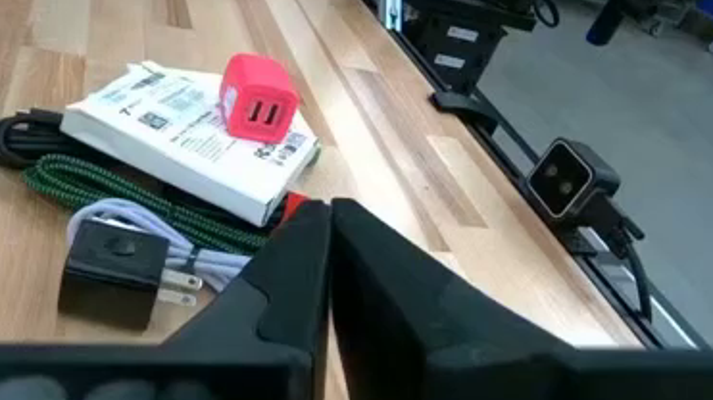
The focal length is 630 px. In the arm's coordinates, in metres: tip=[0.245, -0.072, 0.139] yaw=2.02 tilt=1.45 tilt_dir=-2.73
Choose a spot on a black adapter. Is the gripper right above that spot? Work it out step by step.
Black adapter: pixel (114, 285)
Spot straight below the gripper: below the picture
Gap right in the picture ≈ -0.039 m
Gap up in the picture ≈ 0.100 m
Picture right, in the arm's axes = (cos(yaw), sin(yaw)) = (cos(2.02), sin(2.02)) = (-0.434, 0.901)
Picture up, in the arm's axes = (-sin(yaw), cos(yaw)) = (-0.901, -0.434)
Move = gap right * picture right + gap up * picture up = -0.039 * (-0.434, 0.901) + 0.100 * (-0.901, -0.434) = (-0.073, -0.079) m
Goal = tip + move = (0.245, -0.072) + (-0.073, -0.079) = (0.172, -0.151) m
Distance to move = sqrt((-0.073)^2 + (-0.079)^2) = 0.108 m
Lined up (within 0.02 m)? 0.108 >= 0.02, so no
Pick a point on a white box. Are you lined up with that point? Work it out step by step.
White box: pixel (177, 124)
Spot straight below the gripper: below the picture
Gap right in the picture ≈ -0.034 m
Gap up in the picture ≈ 0.204 m
Picture right, in the arm's axes = (cos(yaw), sin(yaw)) = (cos(2.02), sin(2.02)) = (-0.434, 0.901)
Picture up, in the arm's axes = (-sin(yaw), cos(yaw)) = (-0.901, -0.434)
Move = gap right * picture right + gap up * picture up = -0.034 * (-0.434, 0.901) + 0.204 * (-0.901, -0.434) = (-0.169, -0.119) m
Goal = tip + move = (0.245, -0.072) + (-0.169, -0.119) = (0.076, -0.191) m
Distance to move = sqrt((-0.169)^2 + (-0.119)^2) = 0.207 m
Lined up (within 0.02 m)? 0.207 >= 0.02, so no
